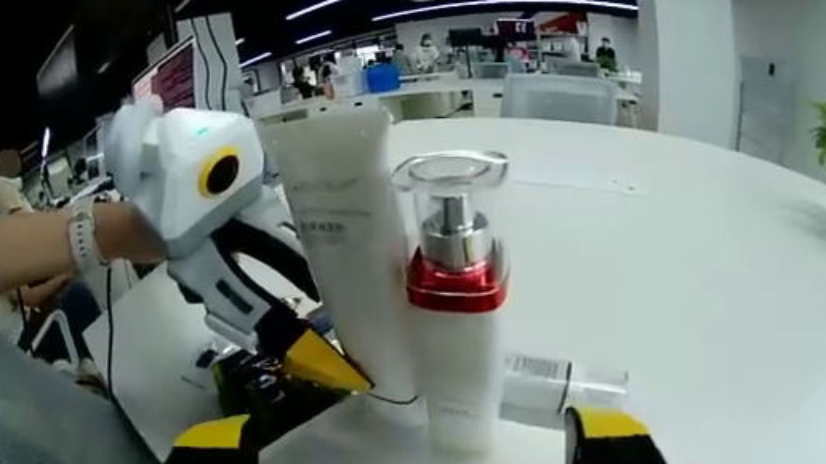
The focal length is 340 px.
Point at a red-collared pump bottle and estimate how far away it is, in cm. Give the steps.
Location: (458, 252)
Edges: (408, 301), (503, 301)
Apparent size = 503 − 408 = 95 px
Actual size ≈ 3.4 cm
Distance = focal length × actual size / apparent size = 340 × 3.4 / 95 = 12.2 cm
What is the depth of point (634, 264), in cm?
30.1
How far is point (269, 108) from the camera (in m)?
3.17
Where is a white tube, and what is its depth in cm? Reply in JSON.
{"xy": [330, 156], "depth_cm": 11.7}
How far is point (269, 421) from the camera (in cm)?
21.1
